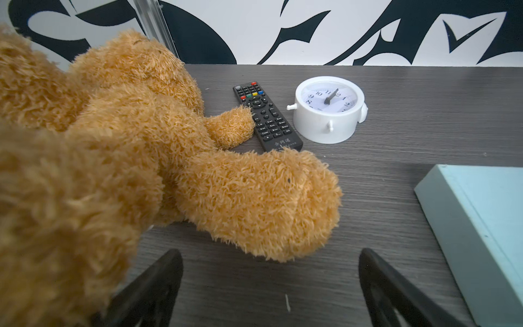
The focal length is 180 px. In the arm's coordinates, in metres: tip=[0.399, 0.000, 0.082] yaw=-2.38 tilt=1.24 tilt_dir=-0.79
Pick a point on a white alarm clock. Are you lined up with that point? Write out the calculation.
White alarm clock: at (325, 110)
Going straight down, the gripper lands at: (270, 291)
Gap right in the picture ~ 0.073 m
Gap up in the picture ~ 0.168 m
Picture right, in the arm's axes = (cos(yaw), sin(yaw)) = (cos(-2.38), sin(-2.38)) = (-0.724, -0.690)
Picture up, in the arm's axes = (-sin(yaw), cos(yaw)) = (0.690, -0.724)
Move = gap right * picture right + gap up * picture up = 0.073 * (-0.724, -0.690) + 0.168 * (0.690, -0.724) = (0.063, -0.172) m
New position = tip + move = (0.399, 0.000) + (0.063, -0.172) = (0.462, -0.172) m
Distance to move = sqrt(0.063**2 + (-0.172)**2) = 0.183 m
Lined up (within 0.02 m)? 0.183 >= 0.02, so no
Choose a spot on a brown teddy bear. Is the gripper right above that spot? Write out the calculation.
Brown teddy bear: at (170, 170)
Going straight down, the gripper lands at: (270, 291)
Gap right in the picture ~ -0.072 m
Gap up in the picture ~ 0.059 m
Picture right, in the arm's axes = (cos(yaw), sin(yaw)) = (cos(-2.38), sin(-2.38)) = (-0.724, -0.690)
Picture up, in the arm's axes = (-sin(yaw), cos(yaw)) = (0.690, -0.724)
Move = gap right * picture right + gap up * picture up = -0.072 * (-0.724, -0.690) + 0.059 * (0.690, -0.724) = (0.093, 0.007) m
New position = tip + move = (0.399, 0.000) + (0.093, 0.007) = (0.492, 0.007) m
Distance to move = sqrt(0.093**2 + 0.007**2) = 0.093 m
Lined up (within 0.02 m)? 0.093 >= 0.02, so no
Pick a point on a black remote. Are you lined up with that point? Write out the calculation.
Black remote: at (265, 118)
Going straight down, the gripper lands at: (270, 291)
Gap right in the picture ~ -0.002 m
Gap up in the picture ~ 0.175 m
Picture right, in the arm's axes = (cos(yaw), sin(yaw)) = (cos(-2.38), sin(-2.38)) = (-0.724, -0.690)
Picture up, in the arm's axes = (-sin(yaw), cos(yaw)) = (0.690, -0.724)
Move = gap right * picture right + gap up * picture up = -0.002 * (-0.724, -0.690) + 0.175 * (0.690, -0.724) = (0.122, -0.125) m
New position = tip + move = (0.399, 0.000) + (0.122, -0.125) = (0.521, -0.125) m
Distance to move = sqrt(0.122**2 + (-0.125)**2) = 0.175 m
Lined up (within 0.02 m)? 0.175 >= 0.02, so no
